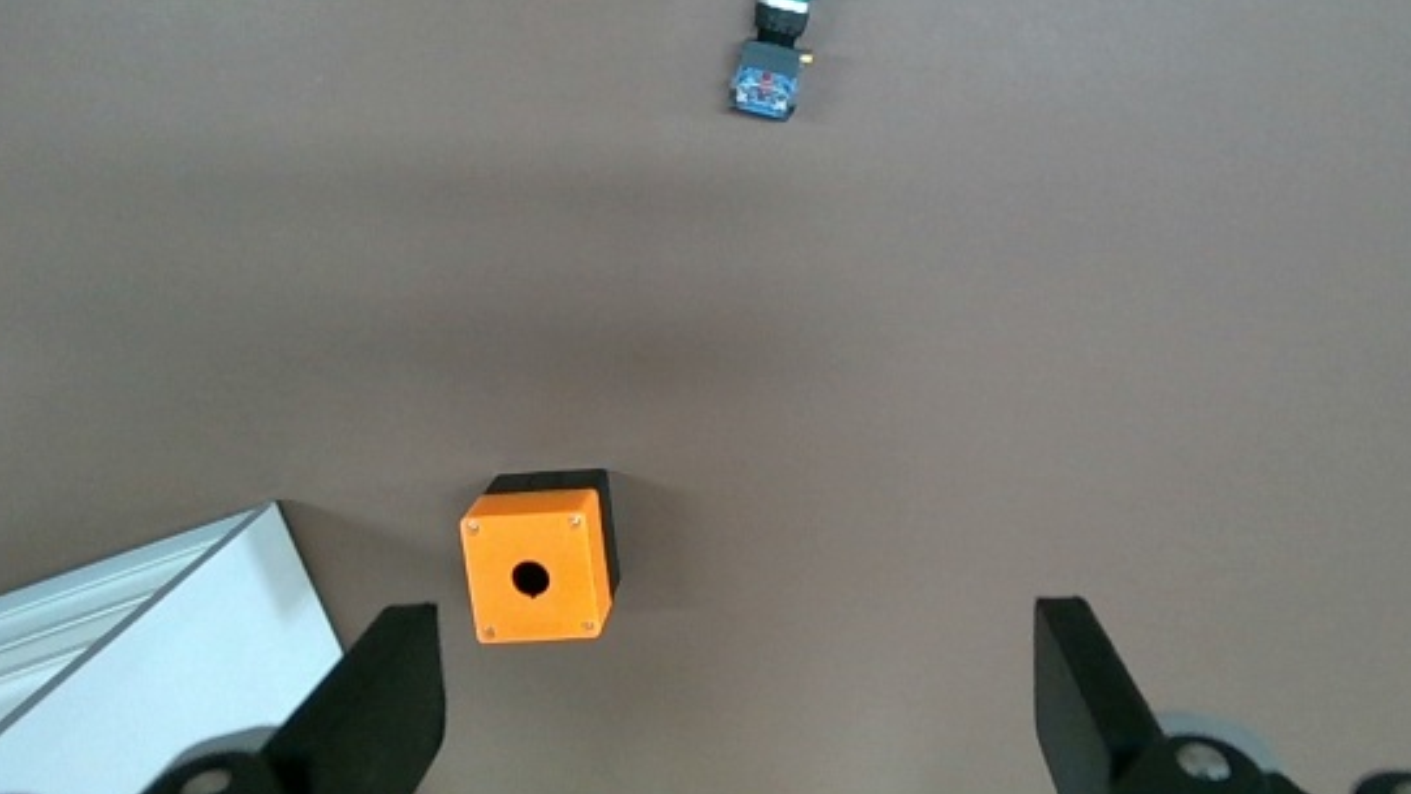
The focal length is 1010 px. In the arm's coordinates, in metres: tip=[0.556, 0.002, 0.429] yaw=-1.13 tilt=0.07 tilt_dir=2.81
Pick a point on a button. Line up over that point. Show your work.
Button: at (777, 53)
Where the gripper would land: (813, 232)
Error right in the picture ≈ -0.019 m
Error up in the picture ≈ 0.103 m
Picture right, in the arm's axes = (cos(yaw), sin(yaw)) = (cos(-1.13), sin(-1.13)) = (0.427, -0.904)
Picture up, in the arm's axes = (-sin(yaw), cos(yaw)) = (0.904, 0.427)
Move = error right × picture right + error up × picture up = -0.019 × (0.427, -0.904) + 0.103 × (0.904, 0.427) = (0.085, 0.061) m
Goal = tip + move = (0.556, 0.002) + (0.085, 0.061) = (0.641, 0.063) m
Distance to move = √(0.085² + 0.061²) = 0.105 m
Lined up before the move (within 0.02 m)? 0.105 ≥ 0.02, so no
